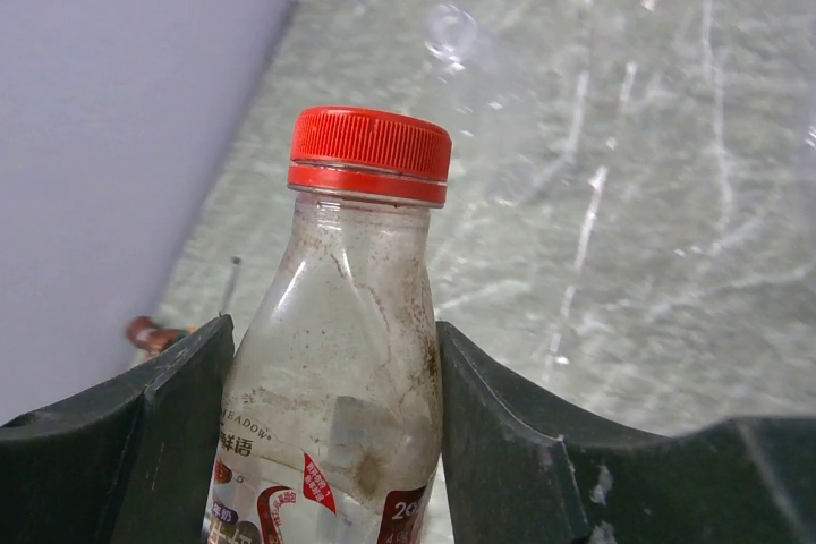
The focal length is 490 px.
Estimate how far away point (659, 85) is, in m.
0.434
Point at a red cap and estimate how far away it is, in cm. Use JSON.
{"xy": [347, 136], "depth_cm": 10.8}
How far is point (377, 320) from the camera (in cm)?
11.3
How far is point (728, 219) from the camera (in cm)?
36.9
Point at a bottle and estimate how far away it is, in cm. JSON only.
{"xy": [330, 436], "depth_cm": 10.8}
